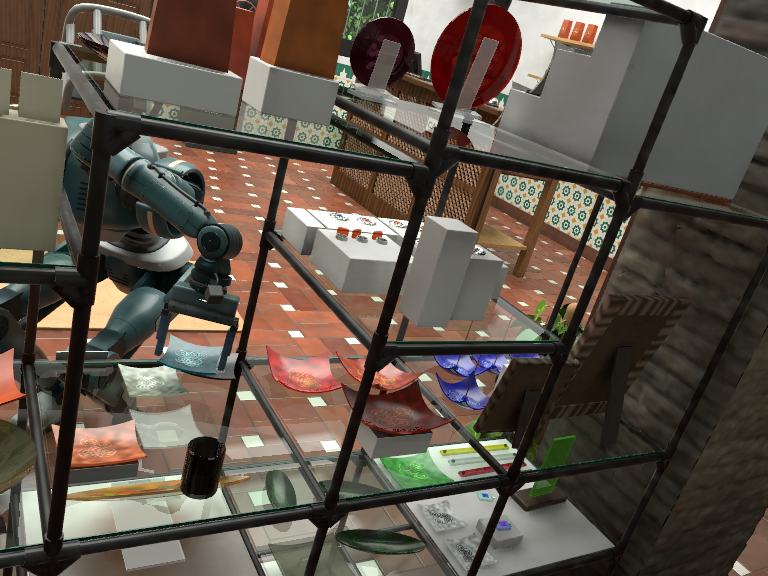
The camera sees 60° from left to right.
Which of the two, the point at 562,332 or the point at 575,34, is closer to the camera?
the point at 562,332

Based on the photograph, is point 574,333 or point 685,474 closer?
point 574,333

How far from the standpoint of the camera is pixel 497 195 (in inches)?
263.54

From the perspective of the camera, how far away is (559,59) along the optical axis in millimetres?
1189

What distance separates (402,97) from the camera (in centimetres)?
489.7

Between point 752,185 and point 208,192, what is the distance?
12.116ft

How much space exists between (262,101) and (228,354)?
49.2cm

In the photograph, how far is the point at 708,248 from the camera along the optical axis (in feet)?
4.80

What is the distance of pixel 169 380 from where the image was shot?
3.950 feet

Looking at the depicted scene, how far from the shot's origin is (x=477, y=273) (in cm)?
106.4

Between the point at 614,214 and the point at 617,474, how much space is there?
2.810 feet

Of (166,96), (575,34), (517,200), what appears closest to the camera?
(166,96)

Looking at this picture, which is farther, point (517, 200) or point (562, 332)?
point (517, 200)

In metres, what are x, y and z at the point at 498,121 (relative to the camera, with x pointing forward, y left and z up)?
(1.340, -0.229, 0.333)

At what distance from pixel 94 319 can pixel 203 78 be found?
2.02 metres

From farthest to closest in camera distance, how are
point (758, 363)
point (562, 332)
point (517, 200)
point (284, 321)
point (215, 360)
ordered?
point (517, 200)
point (284, 321)
point (562, 332)
point (758, 363)
point (215, 360)

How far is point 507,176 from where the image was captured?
259.20 inches

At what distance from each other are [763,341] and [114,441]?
125.2 centimetres

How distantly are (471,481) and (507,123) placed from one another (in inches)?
26.60

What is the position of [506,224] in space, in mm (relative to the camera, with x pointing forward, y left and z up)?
(6126, -1121, 581)

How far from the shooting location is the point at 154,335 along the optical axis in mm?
2562

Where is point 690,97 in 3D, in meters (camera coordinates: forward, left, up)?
(1.169, -0.535, 0.333)

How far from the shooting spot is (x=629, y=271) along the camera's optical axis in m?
1.65
